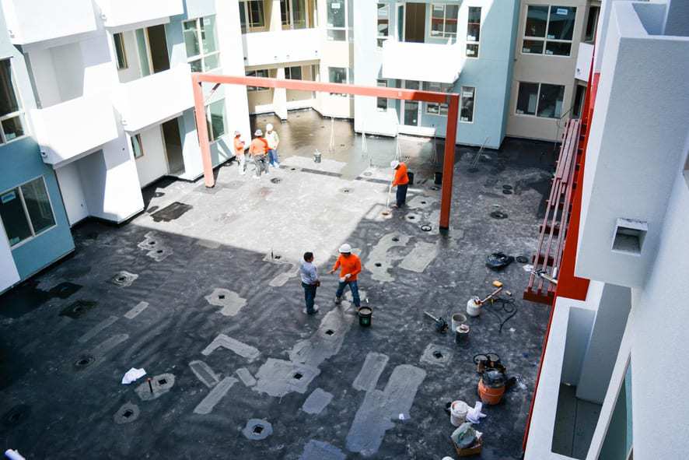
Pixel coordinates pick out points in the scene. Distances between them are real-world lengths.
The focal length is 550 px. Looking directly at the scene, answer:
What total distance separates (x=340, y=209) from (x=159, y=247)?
6.31m

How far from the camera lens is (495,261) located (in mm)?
16359

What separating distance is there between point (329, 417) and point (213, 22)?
16447 millimetres

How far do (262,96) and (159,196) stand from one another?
442 inches

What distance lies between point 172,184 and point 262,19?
1114 centimetres

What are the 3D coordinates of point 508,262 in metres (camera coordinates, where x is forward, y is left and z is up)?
(16.48, -4.89, -0.97)

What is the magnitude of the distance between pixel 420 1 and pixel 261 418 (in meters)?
19.3

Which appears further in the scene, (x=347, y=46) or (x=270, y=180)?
(x=347, y=46)

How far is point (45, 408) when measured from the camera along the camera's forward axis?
1203 centimetres

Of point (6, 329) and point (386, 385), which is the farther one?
point (6, 329)

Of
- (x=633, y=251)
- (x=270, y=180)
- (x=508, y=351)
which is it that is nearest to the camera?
(x=633, y=251)

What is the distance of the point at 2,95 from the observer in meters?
14.9

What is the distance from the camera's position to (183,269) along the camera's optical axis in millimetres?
16781

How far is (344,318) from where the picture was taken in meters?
14.4

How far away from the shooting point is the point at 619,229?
516 centimetres

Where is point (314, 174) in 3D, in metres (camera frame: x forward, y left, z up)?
(22.91, 1.24, 2.28)

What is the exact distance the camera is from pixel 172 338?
1392 centimetres

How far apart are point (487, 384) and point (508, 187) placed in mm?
11477

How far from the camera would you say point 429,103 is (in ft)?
85.6

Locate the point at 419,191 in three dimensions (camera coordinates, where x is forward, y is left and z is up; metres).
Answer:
(21.25, -2.87, 1.46)

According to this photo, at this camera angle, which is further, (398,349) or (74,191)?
(74,191)

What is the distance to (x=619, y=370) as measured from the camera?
6508mm

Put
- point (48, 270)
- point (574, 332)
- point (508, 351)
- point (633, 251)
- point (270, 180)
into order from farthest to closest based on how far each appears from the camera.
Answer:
point (270, 180) → point (48, 270) → point (508, 351) → point (574, 332) → point (633, 251)
